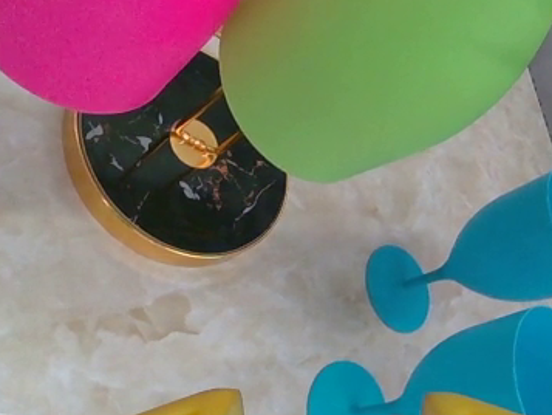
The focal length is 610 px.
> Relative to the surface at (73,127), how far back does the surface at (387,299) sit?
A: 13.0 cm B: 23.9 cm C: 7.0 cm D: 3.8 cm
A
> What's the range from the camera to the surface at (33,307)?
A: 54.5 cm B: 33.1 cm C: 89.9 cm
B
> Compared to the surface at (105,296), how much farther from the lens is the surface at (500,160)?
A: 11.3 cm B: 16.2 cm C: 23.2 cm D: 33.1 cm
D
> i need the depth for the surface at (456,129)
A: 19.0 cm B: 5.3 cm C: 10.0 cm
A
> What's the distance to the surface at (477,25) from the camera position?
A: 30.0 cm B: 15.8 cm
B
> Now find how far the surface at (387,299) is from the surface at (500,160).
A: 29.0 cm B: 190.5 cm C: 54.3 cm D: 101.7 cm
A
